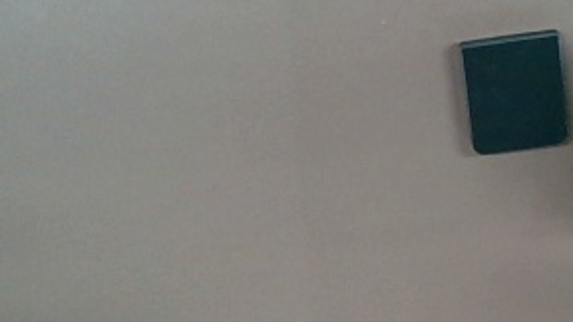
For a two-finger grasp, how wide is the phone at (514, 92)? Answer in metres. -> 0.073 metres wide.
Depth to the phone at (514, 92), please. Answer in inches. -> The camera is 22.4 inches from the phone at (514, 92).
